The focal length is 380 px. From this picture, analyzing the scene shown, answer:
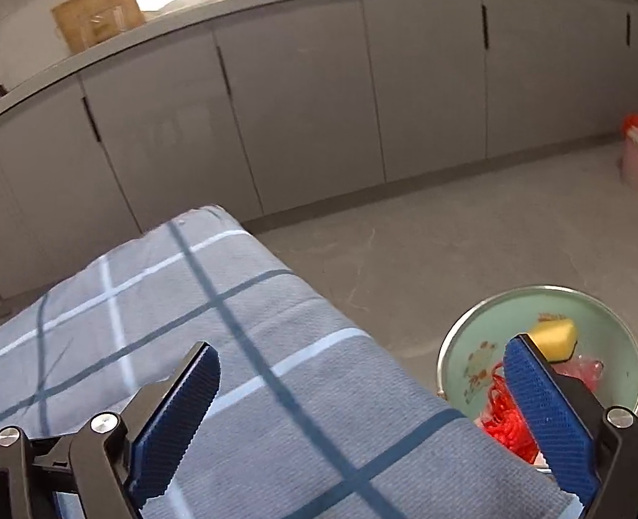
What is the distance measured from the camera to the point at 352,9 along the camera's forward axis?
91.7 cm

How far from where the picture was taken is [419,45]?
1009 millimetres

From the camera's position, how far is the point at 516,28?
1.00 meters

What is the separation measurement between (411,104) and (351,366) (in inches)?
41.79

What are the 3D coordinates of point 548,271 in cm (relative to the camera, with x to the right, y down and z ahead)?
(62.9, 3.9, 92.4)

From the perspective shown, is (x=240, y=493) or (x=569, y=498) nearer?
(x=569, y=498)

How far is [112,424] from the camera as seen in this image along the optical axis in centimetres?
7.1

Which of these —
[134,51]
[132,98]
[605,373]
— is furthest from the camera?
[132,98]

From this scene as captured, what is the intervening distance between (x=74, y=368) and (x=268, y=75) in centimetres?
93.5

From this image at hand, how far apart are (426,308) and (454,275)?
14.3 centimetres

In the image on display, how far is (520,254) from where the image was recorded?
997 mm

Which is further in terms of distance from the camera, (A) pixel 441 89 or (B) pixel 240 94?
(A) pixel 441 89

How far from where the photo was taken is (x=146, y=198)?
1144 mm

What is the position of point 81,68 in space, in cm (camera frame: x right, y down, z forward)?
(-70.4, -52.9, 85.2)

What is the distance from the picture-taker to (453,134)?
1.21 m

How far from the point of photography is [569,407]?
6.9cm

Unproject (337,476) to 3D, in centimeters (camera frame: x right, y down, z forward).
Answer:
(0.8, 13.0, 20.4)

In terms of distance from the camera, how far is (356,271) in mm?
1098

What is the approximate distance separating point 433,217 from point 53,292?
1.09 metres

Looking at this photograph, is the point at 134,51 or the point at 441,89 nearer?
the point at 134,51

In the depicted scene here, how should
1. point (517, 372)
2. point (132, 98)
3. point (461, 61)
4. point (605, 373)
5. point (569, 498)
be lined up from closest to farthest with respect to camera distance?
point (517, 372) → point (569, 498) → point (605, 373) → point (132, 98) → point (461, 61)

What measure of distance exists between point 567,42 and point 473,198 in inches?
29.01

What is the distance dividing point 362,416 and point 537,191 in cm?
127.6
